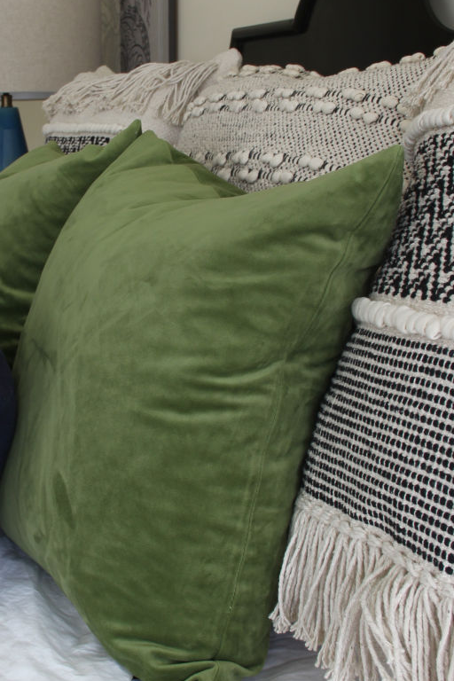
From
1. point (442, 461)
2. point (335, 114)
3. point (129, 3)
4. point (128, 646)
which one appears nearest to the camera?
point (442, 461)

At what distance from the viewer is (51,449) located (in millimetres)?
810

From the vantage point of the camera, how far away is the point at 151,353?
2.35 feet

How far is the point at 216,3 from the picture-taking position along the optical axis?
6.14 feet

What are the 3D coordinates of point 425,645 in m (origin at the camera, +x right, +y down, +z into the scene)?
(0.11, 0.18, 0.60)

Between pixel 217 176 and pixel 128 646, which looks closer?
pixel 128 646

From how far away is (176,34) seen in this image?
2.05 metres

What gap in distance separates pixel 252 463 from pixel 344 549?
0.30ft

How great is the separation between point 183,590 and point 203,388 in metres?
0.15

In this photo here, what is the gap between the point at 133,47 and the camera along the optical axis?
7.44 feet

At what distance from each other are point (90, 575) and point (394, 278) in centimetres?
31

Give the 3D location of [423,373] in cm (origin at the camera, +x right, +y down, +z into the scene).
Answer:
(12, 2, 64)

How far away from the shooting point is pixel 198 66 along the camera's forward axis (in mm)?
1332

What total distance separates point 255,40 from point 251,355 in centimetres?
98

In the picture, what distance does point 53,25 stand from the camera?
2.17 meters

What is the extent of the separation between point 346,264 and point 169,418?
17cm

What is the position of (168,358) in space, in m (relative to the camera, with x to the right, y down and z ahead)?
(-0.04, 0.01, 0.71)

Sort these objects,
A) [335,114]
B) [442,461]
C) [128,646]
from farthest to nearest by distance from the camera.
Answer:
[335,114] → [128,646] → [442,461]

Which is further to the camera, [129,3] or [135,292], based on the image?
[129,3]

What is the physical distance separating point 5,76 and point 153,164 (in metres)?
1.29

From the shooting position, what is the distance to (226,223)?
2.31 ft

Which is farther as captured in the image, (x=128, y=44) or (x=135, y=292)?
(x=128, y=44)

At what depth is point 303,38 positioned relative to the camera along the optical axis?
1425mm
